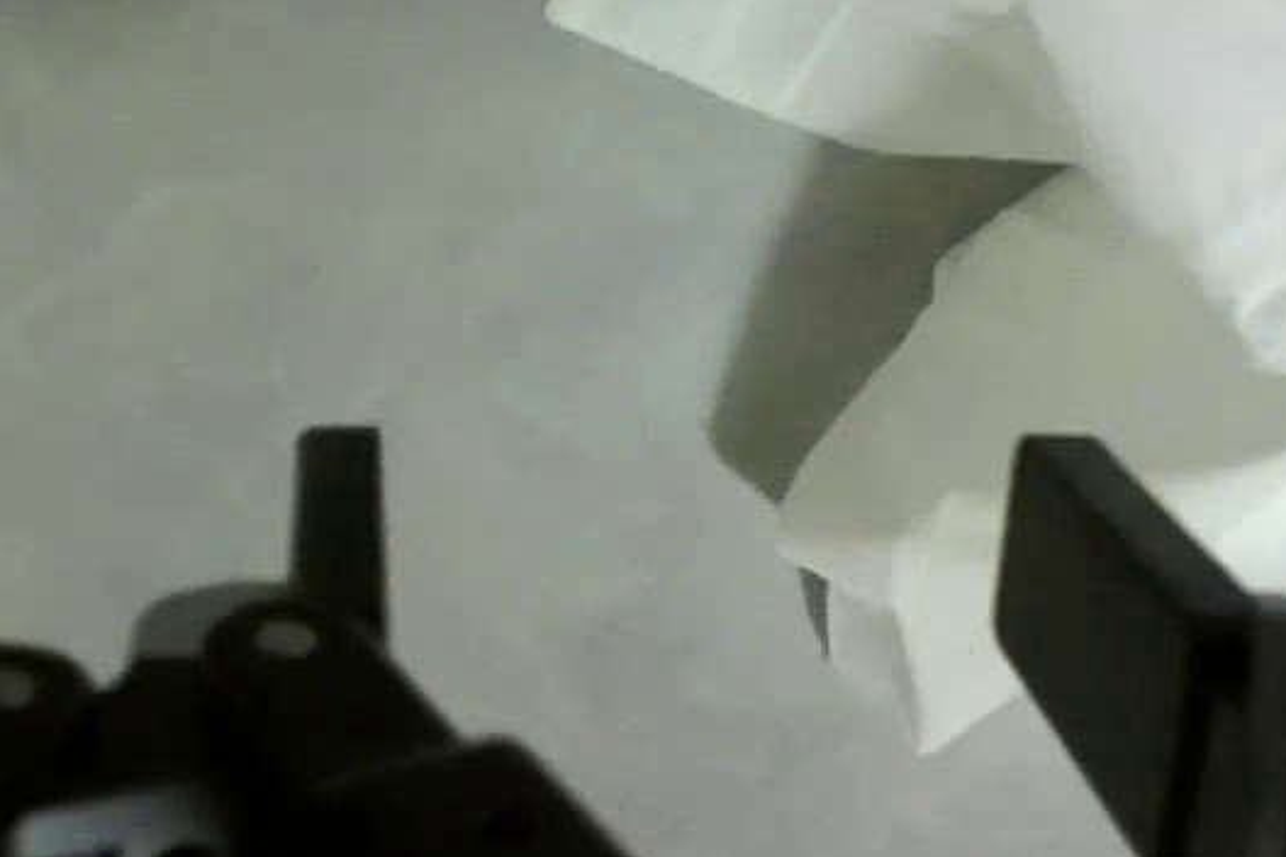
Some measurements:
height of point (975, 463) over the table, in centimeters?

1.8

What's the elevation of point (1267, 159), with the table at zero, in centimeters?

4.9

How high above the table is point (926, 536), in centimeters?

1.8

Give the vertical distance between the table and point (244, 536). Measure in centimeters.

0.0

